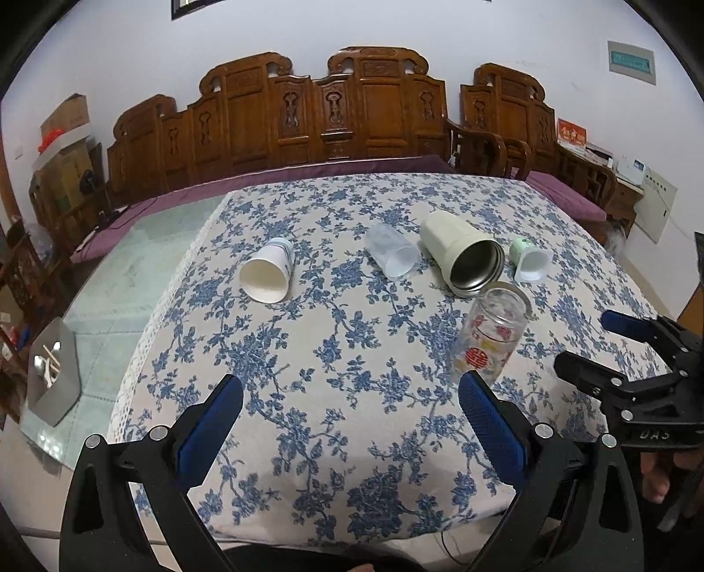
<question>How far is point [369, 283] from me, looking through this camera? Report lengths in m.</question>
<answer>Depth: 0.387 m.</answer>
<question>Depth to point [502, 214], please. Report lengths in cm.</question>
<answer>Maybe 54.8 cm.</answer>
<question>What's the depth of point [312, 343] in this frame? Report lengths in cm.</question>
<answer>Depth: 31.5 cm.</answer>
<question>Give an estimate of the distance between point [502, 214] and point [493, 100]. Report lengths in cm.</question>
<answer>Estimated: 115.7 cm.</answer>
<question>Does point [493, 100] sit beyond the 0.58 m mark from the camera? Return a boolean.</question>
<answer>true</answer>
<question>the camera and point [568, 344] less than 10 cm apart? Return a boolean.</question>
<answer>false</answer>
